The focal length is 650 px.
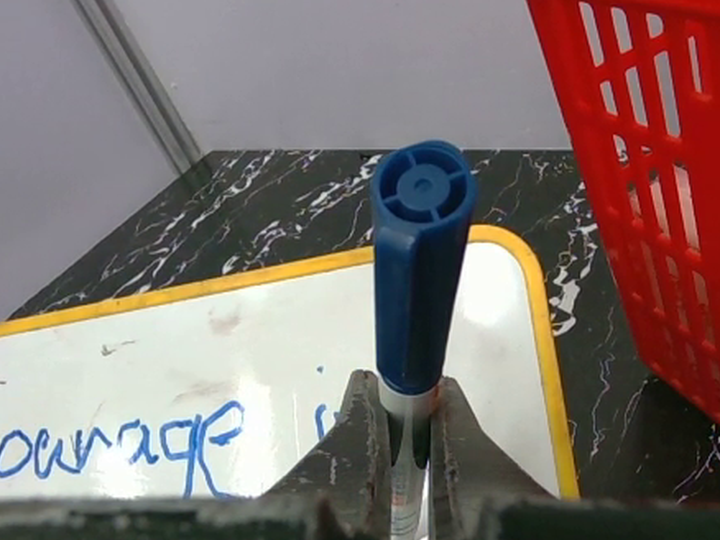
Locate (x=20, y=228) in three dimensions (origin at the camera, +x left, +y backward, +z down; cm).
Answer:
(35.2, -70.6, -4.1)

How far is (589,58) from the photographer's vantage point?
0.726 ft

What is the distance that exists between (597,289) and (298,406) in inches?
9.87

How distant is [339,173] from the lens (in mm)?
664

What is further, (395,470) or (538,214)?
(538,214)

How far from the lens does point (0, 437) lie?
0.885 ft

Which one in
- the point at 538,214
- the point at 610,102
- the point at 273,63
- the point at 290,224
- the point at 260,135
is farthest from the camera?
the point at 260,135

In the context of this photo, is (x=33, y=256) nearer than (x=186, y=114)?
Yes

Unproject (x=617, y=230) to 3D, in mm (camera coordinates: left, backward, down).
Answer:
(-112, -273, -17)

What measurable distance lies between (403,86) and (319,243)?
0.171 m

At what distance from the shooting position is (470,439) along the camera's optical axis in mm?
101

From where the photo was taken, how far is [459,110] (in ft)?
1.934

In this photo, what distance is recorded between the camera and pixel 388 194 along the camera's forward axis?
3.05 inches

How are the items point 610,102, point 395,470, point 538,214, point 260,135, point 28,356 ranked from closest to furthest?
point 395,470 < point 610,102 < point 28,356 < point 538,214 < point 260,135

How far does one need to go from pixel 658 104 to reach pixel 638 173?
0.119 feet

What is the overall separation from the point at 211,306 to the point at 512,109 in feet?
1.303

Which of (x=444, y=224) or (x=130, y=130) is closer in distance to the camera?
(x=444, y=224)

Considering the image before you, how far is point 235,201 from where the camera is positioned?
2.272 ft

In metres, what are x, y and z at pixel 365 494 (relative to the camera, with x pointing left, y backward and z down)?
(-0.001, -0.082, 0.029)

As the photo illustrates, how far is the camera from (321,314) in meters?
0.227

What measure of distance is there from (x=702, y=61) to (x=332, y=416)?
0.525 ft

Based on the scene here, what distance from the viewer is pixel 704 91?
0.606 ft

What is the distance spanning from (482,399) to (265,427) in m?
0.079
